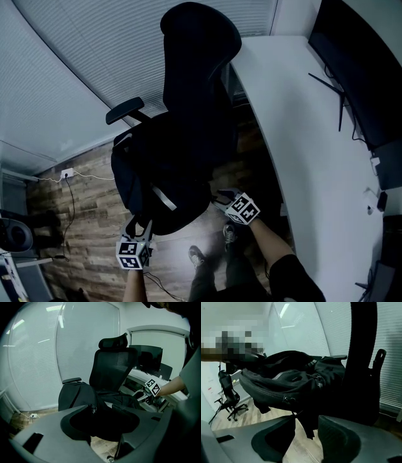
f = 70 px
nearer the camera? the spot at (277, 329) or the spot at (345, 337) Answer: spot at (345, 337)
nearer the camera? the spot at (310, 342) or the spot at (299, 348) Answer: spot at (310, 342)
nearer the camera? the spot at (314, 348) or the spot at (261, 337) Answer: spot at (314, 348)
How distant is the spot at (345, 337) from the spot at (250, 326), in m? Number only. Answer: 3.32
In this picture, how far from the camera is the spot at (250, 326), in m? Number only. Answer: 2.09
